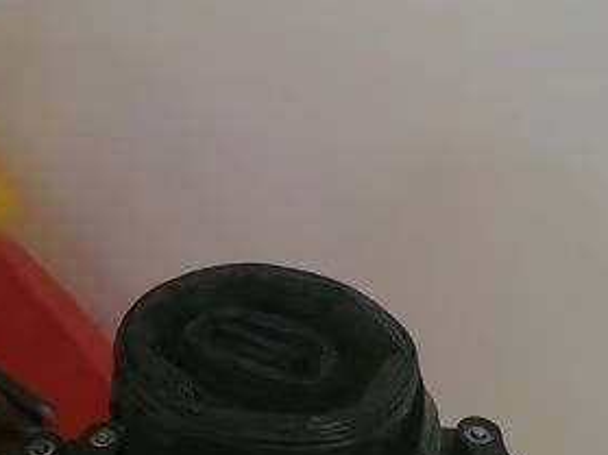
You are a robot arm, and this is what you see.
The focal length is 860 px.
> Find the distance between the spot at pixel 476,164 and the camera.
12.5 inches
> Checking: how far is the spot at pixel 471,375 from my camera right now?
13.4 inches
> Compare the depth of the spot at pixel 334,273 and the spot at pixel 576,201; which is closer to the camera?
the spot at pixel 576,201
